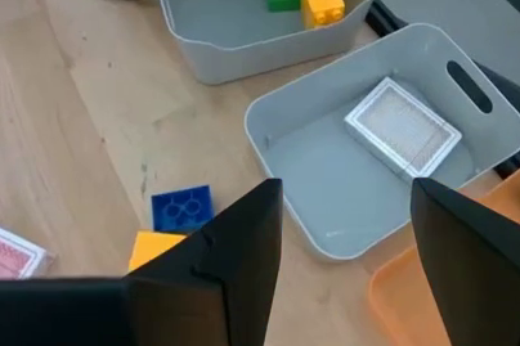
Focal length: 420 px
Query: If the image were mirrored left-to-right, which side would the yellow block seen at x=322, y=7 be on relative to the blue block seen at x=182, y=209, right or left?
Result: left
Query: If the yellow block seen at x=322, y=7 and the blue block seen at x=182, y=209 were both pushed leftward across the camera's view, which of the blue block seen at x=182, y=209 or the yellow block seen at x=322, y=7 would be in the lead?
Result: the blue block
